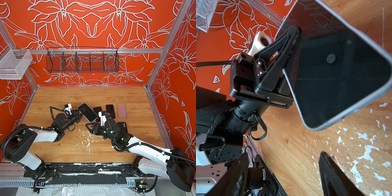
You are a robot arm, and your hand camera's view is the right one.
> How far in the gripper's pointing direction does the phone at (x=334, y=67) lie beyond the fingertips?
roughly 2.5 centimetres
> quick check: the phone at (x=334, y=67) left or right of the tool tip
right
